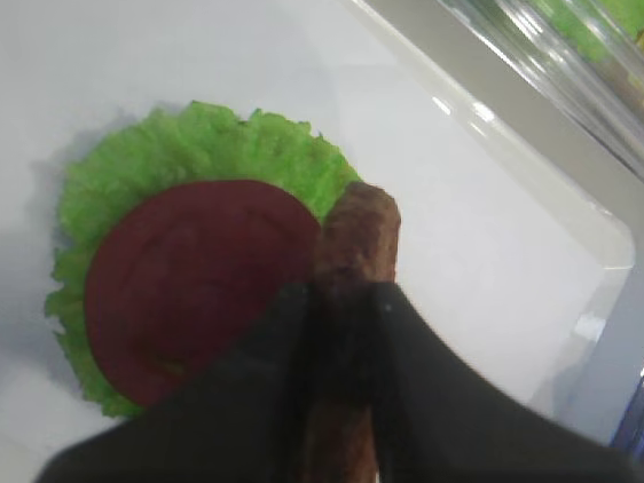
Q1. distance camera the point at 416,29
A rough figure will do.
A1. Approximately 0.23 m.

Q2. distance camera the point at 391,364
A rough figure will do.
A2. Approximately 0.09 m.

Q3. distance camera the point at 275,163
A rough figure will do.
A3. Approximately 0.20 m.

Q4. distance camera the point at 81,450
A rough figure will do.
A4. Approximately 0.06 m.

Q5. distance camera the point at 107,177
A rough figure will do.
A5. Approximately 0.18 m.

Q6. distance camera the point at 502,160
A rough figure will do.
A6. Approximately 0.26 m.

